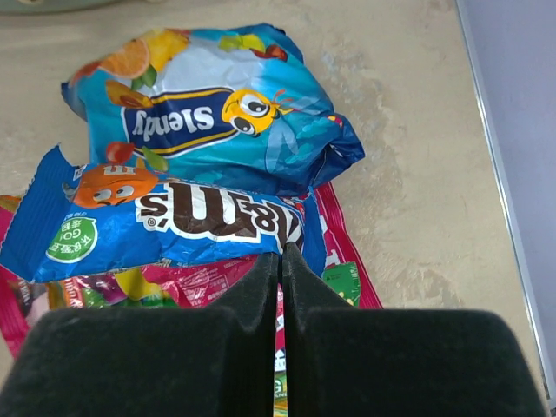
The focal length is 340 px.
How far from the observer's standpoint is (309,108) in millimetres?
224

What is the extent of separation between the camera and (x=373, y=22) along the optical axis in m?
0.330

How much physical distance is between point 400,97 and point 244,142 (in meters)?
0.194

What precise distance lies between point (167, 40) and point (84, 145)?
10.8 cm

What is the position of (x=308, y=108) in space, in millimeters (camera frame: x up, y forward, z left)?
(69, 224, -16)

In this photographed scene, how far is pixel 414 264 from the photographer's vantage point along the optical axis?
1.037ft

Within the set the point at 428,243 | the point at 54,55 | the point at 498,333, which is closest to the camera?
the point at 498,333

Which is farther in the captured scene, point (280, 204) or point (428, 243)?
point (428, 243)

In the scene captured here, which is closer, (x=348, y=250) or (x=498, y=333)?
(x=498, y=333)

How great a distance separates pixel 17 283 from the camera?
20.8cm

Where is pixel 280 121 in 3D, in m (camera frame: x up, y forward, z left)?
(0.058, 0.216, 0.002)

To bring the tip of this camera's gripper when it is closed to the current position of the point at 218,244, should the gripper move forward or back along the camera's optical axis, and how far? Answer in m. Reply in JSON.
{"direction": "back", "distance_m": 0.029}

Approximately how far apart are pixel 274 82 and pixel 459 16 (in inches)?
10.40

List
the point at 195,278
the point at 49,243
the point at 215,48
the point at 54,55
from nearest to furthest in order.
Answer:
1. the point at 49,243
2. the point at 195,278
3. the point at 215,48
4. the point at 54,55

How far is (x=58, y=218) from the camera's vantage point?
0.362ft

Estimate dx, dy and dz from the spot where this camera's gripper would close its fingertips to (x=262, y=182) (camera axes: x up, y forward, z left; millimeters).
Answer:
(35, 68, 12)

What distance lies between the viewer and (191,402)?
0.029 m

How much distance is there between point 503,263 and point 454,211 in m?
0.075

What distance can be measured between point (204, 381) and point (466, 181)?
0.363m

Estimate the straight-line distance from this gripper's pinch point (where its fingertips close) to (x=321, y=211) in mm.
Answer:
126

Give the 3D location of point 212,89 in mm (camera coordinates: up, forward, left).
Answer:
(77, 211, 44)

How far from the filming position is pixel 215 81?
0.700ft

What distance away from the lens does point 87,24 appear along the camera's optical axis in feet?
0.892

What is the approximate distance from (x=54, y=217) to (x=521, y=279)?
0.402 meters

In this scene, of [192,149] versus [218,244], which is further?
[192,149]

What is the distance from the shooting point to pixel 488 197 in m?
0.342

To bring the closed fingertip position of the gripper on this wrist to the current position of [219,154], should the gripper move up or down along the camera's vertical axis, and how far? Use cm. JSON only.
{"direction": "up", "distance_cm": 5.2}
